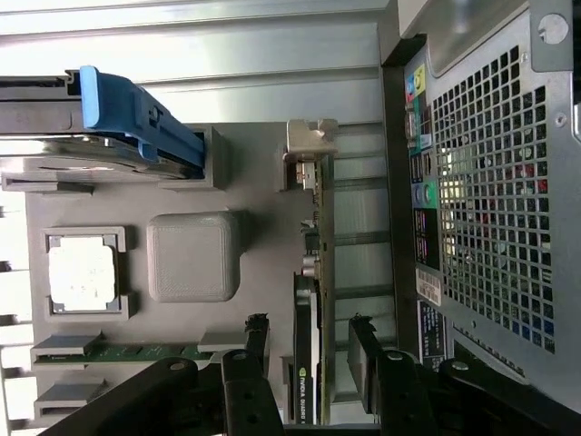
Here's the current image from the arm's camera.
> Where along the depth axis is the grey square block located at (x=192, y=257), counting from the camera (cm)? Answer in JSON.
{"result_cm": 11.5}
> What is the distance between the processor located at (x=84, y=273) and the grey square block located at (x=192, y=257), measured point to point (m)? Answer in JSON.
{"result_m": 0.165}
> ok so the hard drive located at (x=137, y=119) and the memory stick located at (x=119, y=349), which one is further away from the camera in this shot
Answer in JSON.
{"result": "memory stick"}
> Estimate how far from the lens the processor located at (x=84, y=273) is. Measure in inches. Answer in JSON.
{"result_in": 9.4}
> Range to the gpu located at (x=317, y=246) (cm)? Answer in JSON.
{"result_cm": 18.3}
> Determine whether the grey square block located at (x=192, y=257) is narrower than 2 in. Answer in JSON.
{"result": true}
